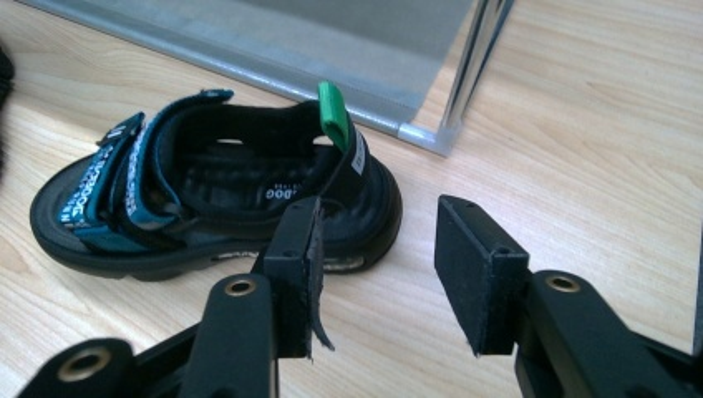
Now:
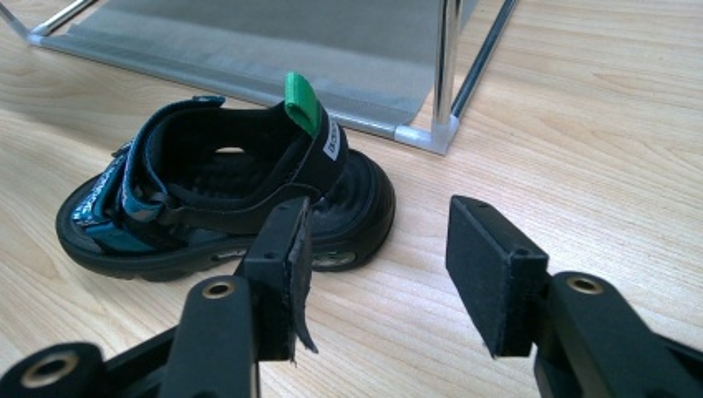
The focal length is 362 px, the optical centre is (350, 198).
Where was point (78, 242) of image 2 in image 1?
[59, 240]
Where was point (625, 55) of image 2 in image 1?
[616, 66]
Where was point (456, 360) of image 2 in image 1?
[459, 363]
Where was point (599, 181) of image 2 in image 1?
[589, 192]
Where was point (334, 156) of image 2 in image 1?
[360, 171]
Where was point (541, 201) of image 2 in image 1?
[537, 209]
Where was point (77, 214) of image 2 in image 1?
[65, 216]
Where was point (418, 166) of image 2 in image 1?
[420, 167]
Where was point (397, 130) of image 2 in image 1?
[401, 127]
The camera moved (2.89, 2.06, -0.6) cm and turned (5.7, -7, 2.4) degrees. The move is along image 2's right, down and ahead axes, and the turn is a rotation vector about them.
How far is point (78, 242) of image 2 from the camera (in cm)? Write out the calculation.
Same point in image 1: (59, 240)
Lens distortion: small
Corrected for the turn = (59, 240) rotated by (-5.7, 7, -2.4) degrees = (124, 283)
Parallax in x = 124 - 78 = 46 px
Pixels from centre = 124 - 350 = -226 px
Depth = (focal length × move right - pixels from centre × move ahead) / parallax = (362 × 2.89 - (-226) × (-0.6)) / 46 = (1046.18 - 135.6) / 46 = 910.58 / 46 = 19.8 cm
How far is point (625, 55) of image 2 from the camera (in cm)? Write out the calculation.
Same point in image 1: (616, 66)
Lens distortion: small
Corrected for the turn = (616, 66) rotated by (-5.7, 7, -2.4) degrees = (674, 82)
Parallax in x = 674 - 625 = 49 px
Pixels from centre = 674 - 350 = 324 px
Depth = (focal length × move right - pixels from centre × move ahead) / parallax = (362 × 2.89 - 324 × (-0.6)) / 49 = (1046.18 - (-194.4)) / 49 = 1240.58 / 49 = 25.3 cm
